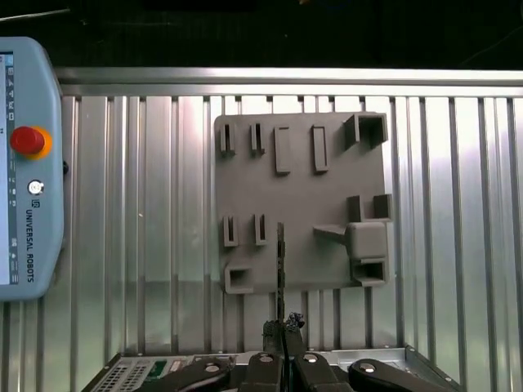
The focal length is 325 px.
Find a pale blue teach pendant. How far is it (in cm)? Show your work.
Pixel: (25, 204)
Edges: (31, 39), (31, 298)
Size in the image = 298 - 39 = 259 px
True size ≈ 29.1 cm
Depth = focal length · true size / size in the image = 325 · 29.1 / 259 = 36.5 cm
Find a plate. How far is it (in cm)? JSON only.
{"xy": [302, 196], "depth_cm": 39.4}
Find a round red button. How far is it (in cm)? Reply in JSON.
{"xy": [27, 139], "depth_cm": 33.4}
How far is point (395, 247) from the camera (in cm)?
40.4
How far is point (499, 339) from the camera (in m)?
0.404
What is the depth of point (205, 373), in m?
0.103
